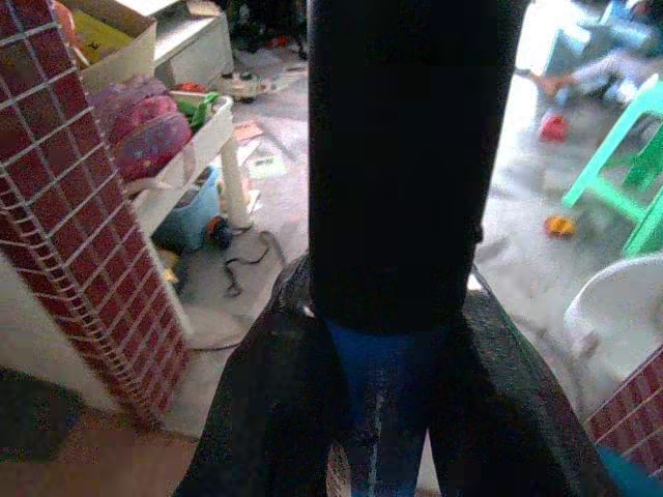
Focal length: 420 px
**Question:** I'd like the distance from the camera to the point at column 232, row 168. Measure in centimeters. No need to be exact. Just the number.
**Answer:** 112

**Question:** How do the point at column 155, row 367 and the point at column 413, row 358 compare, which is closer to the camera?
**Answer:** point at column 413, row 358

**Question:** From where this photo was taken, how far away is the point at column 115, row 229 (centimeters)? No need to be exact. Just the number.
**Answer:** 62

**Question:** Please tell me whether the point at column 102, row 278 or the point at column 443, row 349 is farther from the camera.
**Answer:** point at column 102, row 278

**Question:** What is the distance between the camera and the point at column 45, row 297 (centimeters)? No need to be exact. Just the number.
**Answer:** 57

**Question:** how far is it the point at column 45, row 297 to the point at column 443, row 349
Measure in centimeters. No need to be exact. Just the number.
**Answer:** 64

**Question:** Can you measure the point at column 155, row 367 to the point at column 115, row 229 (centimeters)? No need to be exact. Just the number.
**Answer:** 31

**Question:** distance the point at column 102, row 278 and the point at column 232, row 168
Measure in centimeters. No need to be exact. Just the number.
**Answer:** 58

